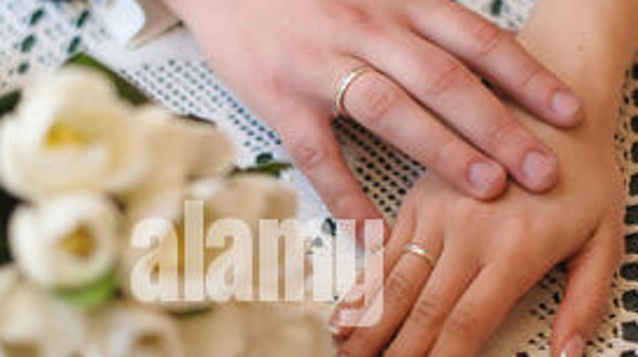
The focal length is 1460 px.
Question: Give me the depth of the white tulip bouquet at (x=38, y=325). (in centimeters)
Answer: 50.2

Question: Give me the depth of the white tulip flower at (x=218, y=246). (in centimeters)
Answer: 53.8

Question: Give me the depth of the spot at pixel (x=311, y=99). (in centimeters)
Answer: 72.5

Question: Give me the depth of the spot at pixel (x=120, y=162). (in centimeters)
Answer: 51.5

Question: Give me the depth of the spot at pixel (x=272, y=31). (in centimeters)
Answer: 73.6

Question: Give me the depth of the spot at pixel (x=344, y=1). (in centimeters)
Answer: 73.5

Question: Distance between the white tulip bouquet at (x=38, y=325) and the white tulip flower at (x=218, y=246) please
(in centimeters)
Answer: 7.6

